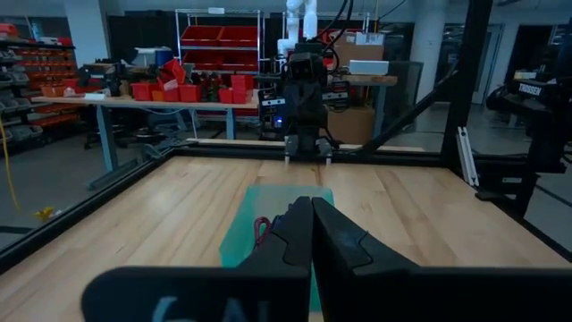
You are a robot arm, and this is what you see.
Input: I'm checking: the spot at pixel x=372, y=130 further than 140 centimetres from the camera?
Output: yes
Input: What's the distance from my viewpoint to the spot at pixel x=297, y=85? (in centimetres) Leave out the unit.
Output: 57.7
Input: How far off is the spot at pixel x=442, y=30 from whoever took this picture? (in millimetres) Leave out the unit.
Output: 4648
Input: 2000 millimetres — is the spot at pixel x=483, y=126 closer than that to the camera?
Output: no
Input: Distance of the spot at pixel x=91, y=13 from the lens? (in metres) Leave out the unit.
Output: 4.417
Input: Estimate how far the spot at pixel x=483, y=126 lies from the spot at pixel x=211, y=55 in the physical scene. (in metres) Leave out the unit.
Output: 4.620
